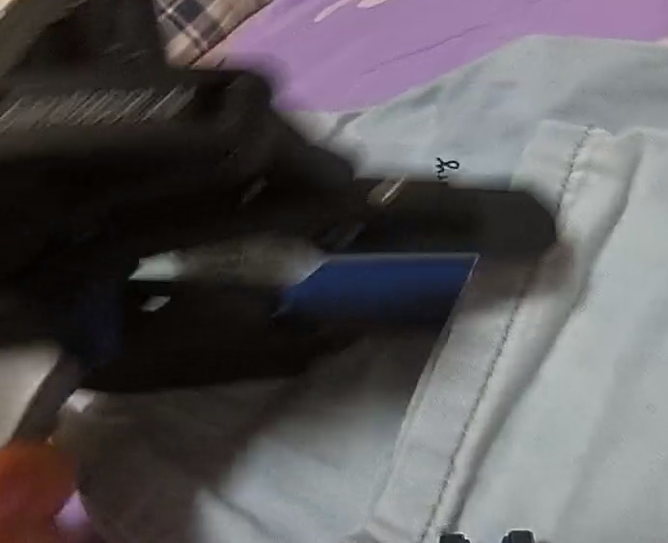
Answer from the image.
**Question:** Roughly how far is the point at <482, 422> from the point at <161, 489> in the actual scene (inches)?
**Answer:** 3.9in

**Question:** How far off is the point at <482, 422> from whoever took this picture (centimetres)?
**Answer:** 12.5cm

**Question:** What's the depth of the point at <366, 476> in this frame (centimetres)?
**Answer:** 13.5cm

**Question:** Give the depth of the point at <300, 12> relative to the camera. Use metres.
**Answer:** 0.620m

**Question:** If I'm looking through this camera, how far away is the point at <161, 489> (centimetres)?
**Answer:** 16.4cm

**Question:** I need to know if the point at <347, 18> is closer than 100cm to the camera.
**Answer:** Yes

